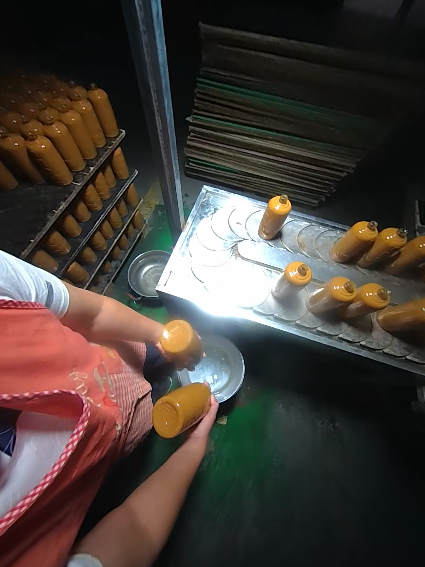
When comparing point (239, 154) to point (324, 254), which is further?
point (239, 154)

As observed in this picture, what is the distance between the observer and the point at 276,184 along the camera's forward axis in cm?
165.7

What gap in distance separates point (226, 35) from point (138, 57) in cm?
59.0

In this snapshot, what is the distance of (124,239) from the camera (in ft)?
4.639

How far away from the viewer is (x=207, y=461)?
3.496ft

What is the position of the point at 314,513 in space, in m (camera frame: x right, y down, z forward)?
(0.493, 1.107, 0.971)

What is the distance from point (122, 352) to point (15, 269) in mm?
428

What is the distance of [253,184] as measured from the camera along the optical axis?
67.12 inches

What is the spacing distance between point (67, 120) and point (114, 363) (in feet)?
3.020

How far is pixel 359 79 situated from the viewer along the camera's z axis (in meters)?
1.014

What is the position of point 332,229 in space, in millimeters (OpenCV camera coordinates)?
(516, -231, 866)

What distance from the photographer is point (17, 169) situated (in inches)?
30.29

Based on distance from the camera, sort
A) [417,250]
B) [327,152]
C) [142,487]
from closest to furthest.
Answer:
[142,487] → [417,250] → [327,152]

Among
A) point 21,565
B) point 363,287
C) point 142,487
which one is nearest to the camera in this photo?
point 21,565

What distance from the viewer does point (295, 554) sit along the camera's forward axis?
0.889 m

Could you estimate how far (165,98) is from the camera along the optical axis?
428mm

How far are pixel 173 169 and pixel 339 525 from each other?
1609mm

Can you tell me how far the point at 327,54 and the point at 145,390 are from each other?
65.23 inches

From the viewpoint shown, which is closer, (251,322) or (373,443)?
(251,322)

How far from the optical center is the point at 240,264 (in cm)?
78.3

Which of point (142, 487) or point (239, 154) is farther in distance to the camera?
point (239, 154)

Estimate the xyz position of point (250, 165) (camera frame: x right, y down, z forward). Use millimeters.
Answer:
(289, -911, 1558)

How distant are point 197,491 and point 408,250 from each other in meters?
1.392
